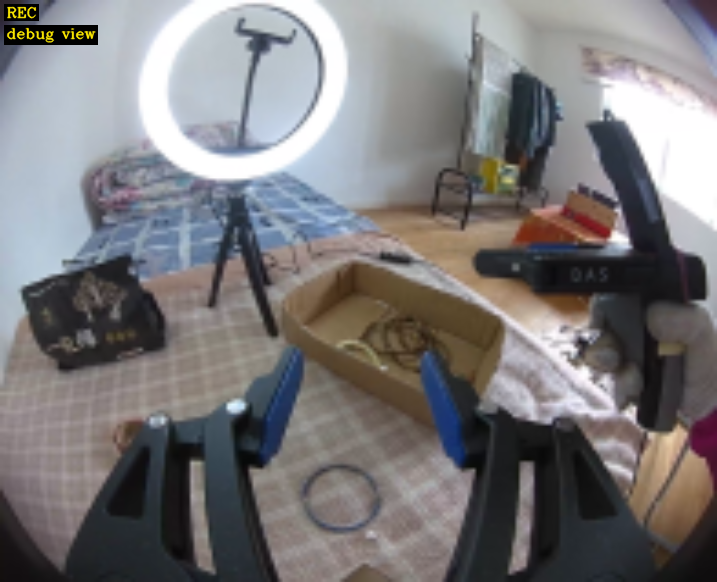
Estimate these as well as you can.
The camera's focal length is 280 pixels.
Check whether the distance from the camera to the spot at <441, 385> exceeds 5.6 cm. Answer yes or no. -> Yes.
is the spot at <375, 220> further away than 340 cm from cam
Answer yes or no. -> No.
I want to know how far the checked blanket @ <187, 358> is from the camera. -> Approx. 31.1 cm.
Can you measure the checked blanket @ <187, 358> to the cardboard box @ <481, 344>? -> Approx. 41.3 cm.
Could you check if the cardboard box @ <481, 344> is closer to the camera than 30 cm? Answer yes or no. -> No.
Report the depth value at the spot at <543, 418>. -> Approx. 26.0 cm.
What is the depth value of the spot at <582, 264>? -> Approx. 10.2 cm.
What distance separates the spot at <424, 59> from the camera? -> Approx. 152.8 cm.
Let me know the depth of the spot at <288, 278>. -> Approx. 50.4 cm.
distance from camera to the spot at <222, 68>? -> Approx. 101.2 cm.
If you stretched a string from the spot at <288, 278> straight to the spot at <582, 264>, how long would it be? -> Approx. 46.8 cm.
